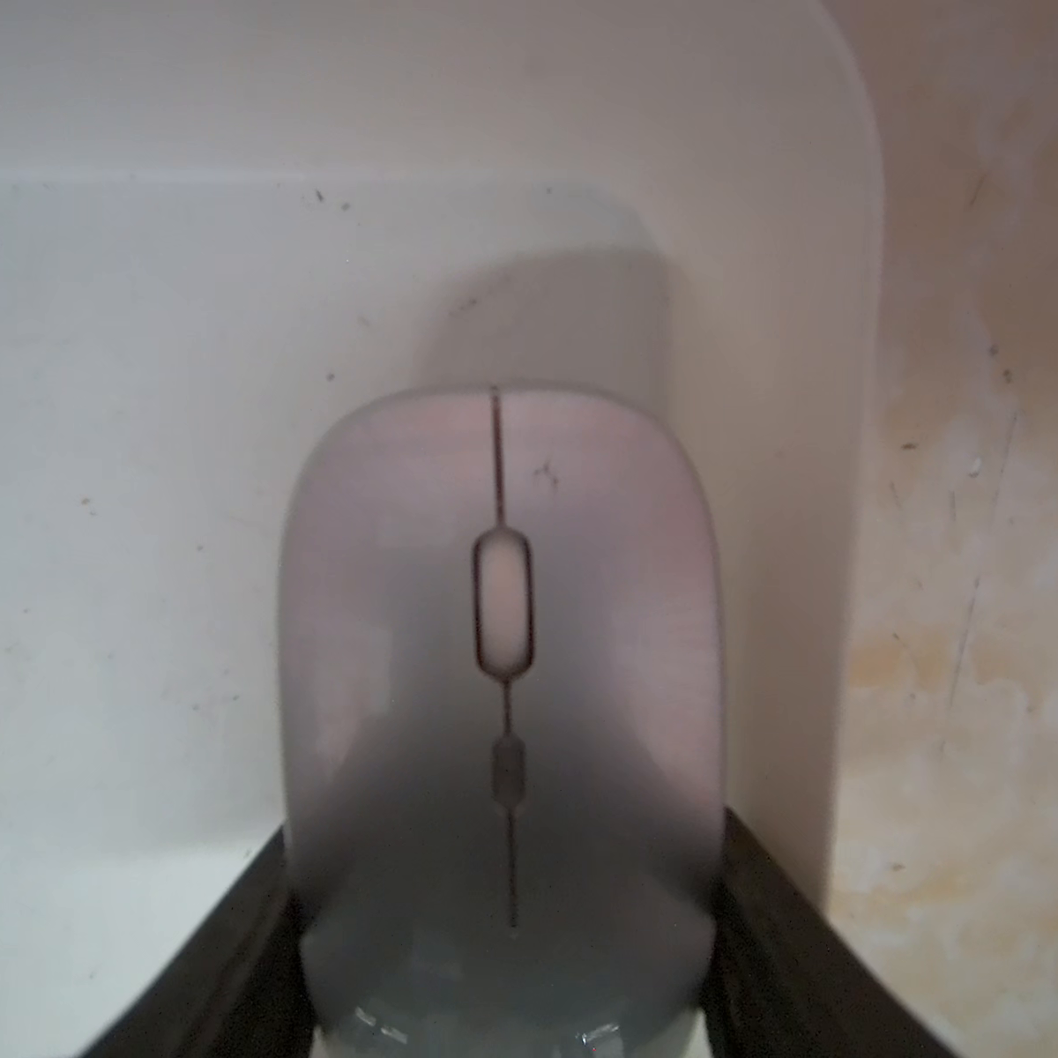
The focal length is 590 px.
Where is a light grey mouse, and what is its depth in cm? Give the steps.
Position in the image: (500, 604)
Opposite edges: (283, 730), (722, 716)
Size in pixels = sqrt((722 - 283)**2 + (730 - 716)**2) = 439 px
True size ~ 5.3 cm
Distance from the camera = focal length * true size / size in pixels = 590 * 5.3 / 439 = 7.1 cm
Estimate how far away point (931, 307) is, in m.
0.11
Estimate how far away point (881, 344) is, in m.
0.11
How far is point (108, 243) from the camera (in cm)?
9.1
